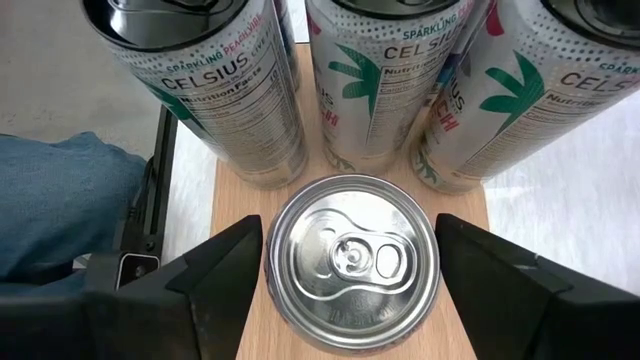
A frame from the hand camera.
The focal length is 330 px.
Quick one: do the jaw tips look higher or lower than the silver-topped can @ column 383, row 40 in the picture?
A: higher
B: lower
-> B: lower
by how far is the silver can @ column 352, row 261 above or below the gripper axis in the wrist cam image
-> Down by 0.3 inches
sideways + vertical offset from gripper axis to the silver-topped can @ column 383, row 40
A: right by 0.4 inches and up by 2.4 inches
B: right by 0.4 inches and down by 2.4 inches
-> A: right by 0.4 inches and up by 2.4 inches
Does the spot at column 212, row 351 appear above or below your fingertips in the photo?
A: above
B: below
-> B: below
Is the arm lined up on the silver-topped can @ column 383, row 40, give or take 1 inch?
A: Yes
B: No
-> B: No
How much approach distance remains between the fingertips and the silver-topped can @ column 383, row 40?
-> 0.4 inches
